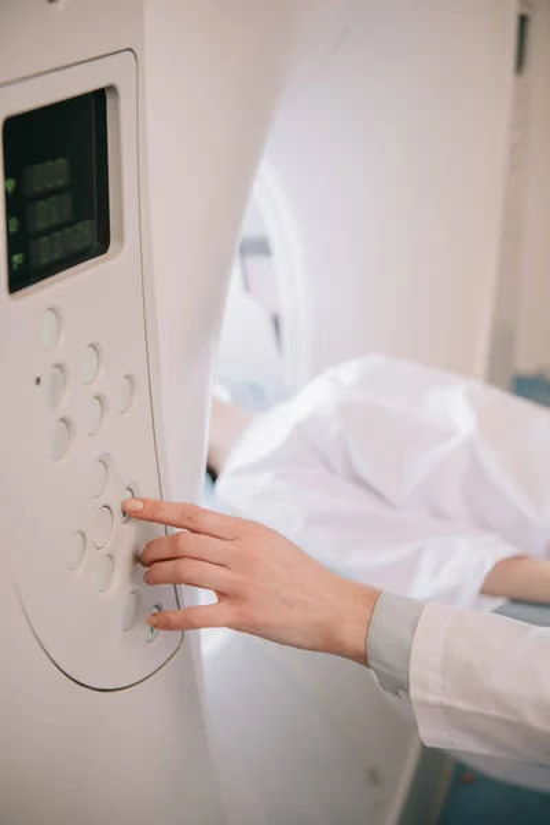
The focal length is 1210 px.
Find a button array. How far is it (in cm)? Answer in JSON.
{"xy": [98, 468], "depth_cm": 86.8}
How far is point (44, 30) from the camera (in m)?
0.741
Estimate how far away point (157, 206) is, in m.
0.884
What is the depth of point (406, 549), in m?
1.274
